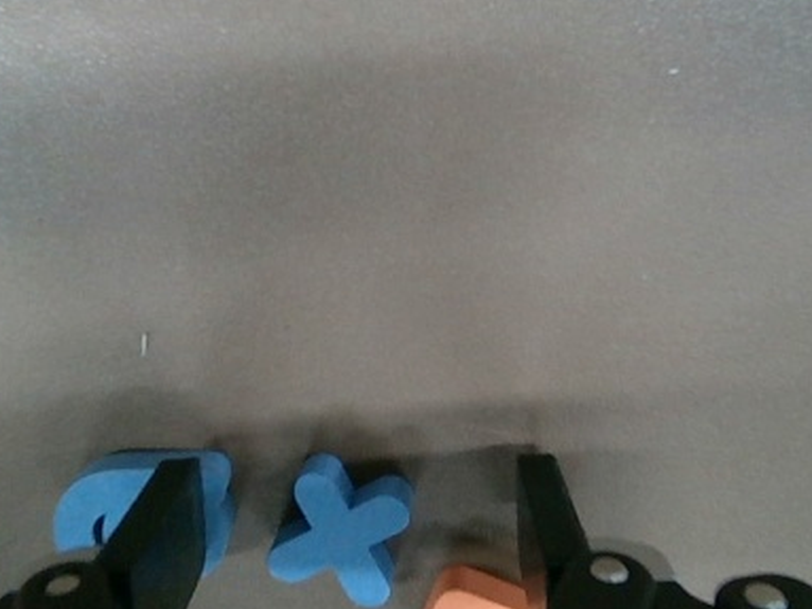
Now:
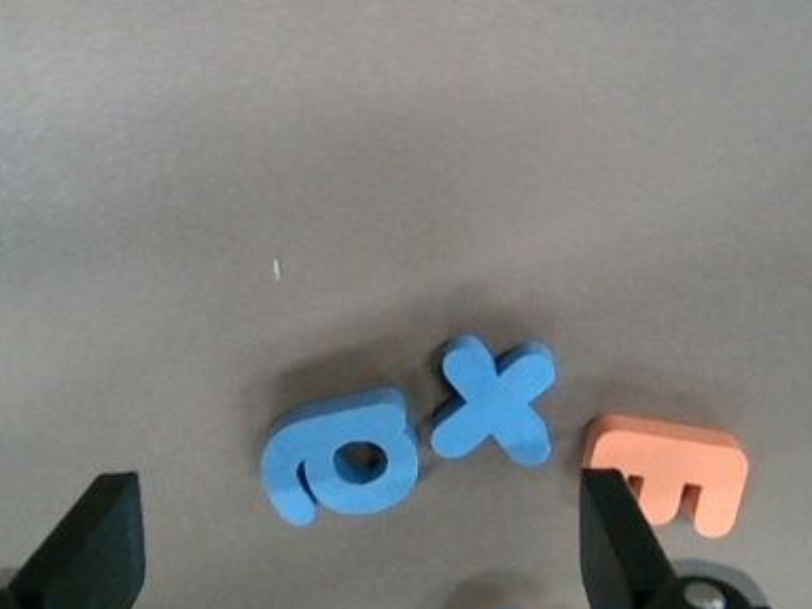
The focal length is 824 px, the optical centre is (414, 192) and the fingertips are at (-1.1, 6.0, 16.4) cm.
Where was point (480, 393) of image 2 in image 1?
[327, 523]
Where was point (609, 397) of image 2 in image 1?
[462, 550]
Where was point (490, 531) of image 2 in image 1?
out of view
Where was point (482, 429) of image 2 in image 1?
[323, 560]
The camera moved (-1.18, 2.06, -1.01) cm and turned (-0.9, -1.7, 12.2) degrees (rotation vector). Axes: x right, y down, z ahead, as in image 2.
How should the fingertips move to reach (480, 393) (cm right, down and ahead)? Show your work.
In image 1: (327, 523)
Lens distortion: small
Without the rotation = (327, 523) rotated by (0.9, 1.7, -12.2) degrees = (422, 516)
Disparity in y = 516 - 393 = 123 px
Pixels from centre = 516 - 192 = 324 px
Depth = (focal length * move down - pixels from centre * move ahead) / disparity = (824 * 2.06 - 324 * (-1.01)) / 123 = (1697.44 - (-327.24)) / 123 = 2024.68 / 123 = 16.5 cm
Right of the camera = (x - centre x) * depth / focal length = (480 - 414) * 16.5 / 824 = 1.3 cm
Down from the camera = (y - centre y) * depth / focal length = (393 - 192) * 16.5 / 824 = 4.0 cm
From the fingertips = (right, down, depth) - fingertips = (1.3, 4.0, 16.5) - (-1.1, 6.0, 16.4) = (2.4, -2.0, 0.1) cm
Between the fingers? no
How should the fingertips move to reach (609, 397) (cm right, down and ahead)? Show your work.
In image 1: (462, 550)
Lens distortion: small
Without the rotation = (462, 550) rotated by (0.9, 1.7, -12.2) degrees = (559, 515)
Disparity in y = 515 - 397 = 118 px
Pixels from centre = 515 - 192 = 323 px
Depth = (focal length * move down - pixels from centre * move ahead) / disparity = (824 * 2.06 - 323 * (-1.01)) / 118 = (1697.44 - (-326.23)) / 118 = 2023.67 / 118 = 17.1 cm
Right of the camera = (x - centre x) * depth / focal length = (609 - 414) * 17.1 / 824 = 4.0 cm
Down from the camera = (y - centre y) * depth / focal length = (397 - 192) * 17.1 / 824 = 4.3 cm
From the fingertips = (right, down, depth) - fingertips = (4.0, 4.3, 17.1) - (-1.1, 6.0, 16.4) = (5.1, -1.7, 0.7) cm
Between the fingers? no
